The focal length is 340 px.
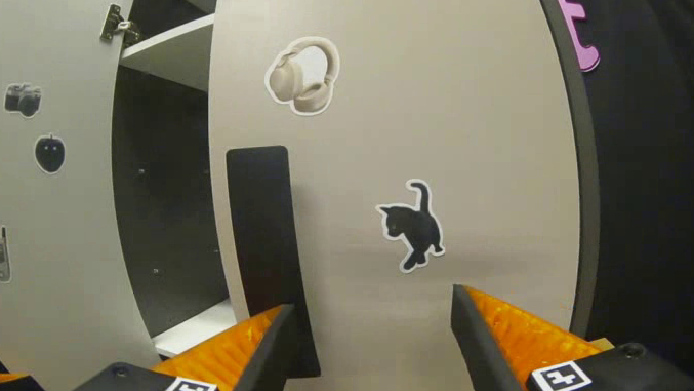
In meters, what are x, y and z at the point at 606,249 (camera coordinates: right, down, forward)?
(0.678, 0.188, 0.657)

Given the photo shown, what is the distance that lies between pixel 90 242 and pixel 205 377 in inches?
12.43

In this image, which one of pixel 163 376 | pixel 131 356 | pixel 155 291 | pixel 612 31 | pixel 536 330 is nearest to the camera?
pixel 163 376

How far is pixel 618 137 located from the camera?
2.017 ft

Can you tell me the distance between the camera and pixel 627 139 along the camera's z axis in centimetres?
60.3

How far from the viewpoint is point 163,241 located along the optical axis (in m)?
0.426

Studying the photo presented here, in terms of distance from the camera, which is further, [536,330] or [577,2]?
[577,2]

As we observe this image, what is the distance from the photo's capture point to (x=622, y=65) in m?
0.574

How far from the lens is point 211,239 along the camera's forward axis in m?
0.560

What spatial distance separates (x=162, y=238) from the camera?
1.392 feet

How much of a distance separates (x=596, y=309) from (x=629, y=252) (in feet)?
0.668

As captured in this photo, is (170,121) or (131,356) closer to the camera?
(131,356)

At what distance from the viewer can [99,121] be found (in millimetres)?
297

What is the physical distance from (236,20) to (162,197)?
341 millimetres

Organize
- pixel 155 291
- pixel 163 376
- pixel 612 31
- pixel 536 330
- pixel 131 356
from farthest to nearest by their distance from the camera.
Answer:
pixel 612 31 → pixel 155 291 → pixel 131 356 → pixel 536 330 → pixel 163 376

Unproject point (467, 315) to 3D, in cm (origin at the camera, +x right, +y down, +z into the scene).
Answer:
(5.0, 5.9, 12.4)

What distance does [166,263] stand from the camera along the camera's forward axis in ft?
1.405

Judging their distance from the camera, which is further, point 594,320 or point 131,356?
point 594,320

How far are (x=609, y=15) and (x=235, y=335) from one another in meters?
1.088

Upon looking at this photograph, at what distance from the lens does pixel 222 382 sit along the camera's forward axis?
3.34 inches

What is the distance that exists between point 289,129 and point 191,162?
387 millimetres

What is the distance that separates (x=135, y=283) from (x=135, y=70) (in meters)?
0.325

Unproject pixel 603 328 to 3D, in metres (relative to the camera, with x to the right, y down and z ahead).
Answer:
(0.728, 0.473, 0.661)
